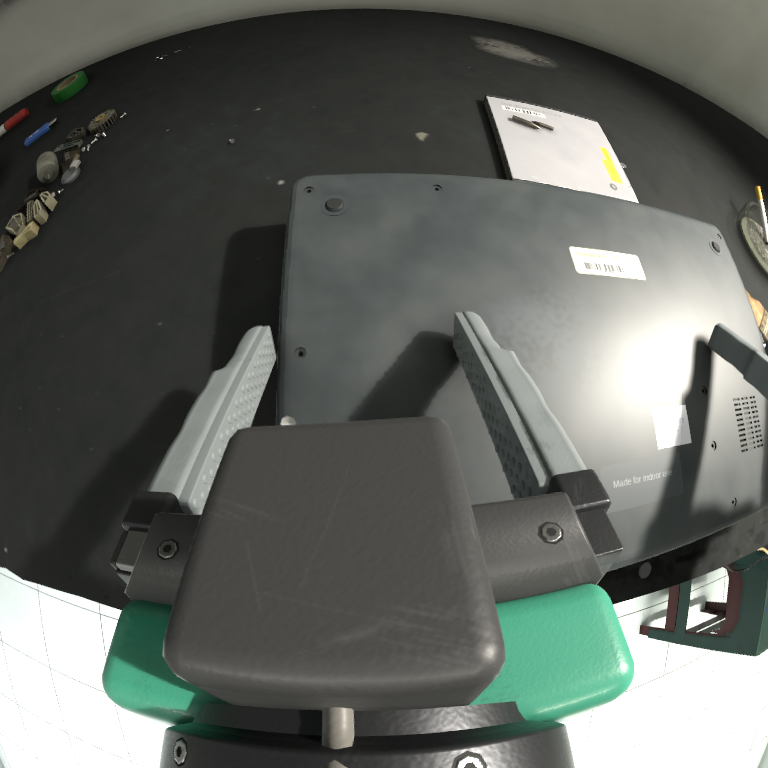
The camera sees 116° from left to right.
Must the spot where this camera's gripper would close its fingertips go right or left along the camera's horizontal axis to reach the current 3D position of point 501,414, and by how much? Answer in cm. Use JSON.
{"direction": "right", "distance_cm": 4.3}

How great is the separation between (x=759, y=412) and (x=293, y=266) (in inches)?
12.46

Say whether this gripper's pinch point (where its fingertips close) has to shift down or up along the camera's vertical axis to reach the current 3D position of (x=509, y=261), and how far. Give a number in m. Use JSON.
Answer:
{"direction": "up", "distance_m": 0.043}

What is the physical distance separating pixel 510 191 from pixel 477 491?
0.17 meters

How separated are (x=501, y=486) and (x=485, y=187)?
0.17m

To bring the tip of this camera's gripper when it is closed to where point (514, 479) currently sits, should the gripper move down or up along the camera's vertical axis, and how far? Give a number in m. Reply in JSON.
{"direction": "down", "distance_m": 0.047}

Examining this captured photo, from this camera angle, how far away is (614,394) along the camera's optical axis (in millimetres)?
169

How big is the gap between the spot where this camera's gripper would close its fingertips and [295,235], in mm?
70

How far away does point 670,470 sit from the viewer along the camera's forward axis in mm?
159

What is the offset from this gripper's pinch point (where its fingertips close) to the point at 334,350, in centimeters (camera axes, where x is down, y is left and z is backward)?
(0.7, 1.3, -0.2)

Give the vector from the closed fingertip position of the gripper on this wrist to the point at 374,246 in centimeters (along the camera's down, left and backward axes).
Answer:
(-4.8, -0.5, -1.8)

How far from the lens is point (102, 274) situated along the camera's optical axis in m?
0.23

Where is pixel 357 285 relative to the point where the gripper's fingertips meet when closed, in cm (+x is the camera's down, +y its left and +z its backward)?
(-2.6, 0.3, -1.1)

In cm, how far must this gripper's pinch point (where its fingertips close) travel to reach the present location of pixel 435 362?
3.5

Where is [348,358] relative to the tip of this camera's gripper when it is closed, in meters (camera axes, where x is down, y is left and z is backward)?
(0.011, 0.006, -0.001)

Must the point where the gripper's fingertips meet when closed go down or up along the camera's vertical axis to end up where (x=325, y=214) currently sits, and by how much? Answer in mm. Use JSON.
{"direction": "up", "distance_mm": 70}

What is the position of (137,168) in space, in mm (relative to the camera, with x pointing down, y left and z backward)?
(-197, 225, -257)

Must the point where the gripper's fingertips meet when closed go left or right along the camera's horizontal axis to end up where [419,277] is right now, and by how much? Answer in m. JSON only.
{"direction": "right", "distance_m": 0.027}

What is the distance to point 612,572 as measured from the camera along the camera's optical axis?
0.604 ft

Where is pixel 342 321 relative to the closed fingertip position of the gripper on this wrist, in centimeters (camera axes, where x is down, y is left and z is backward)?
(-0.7, 1.0, -0.6)
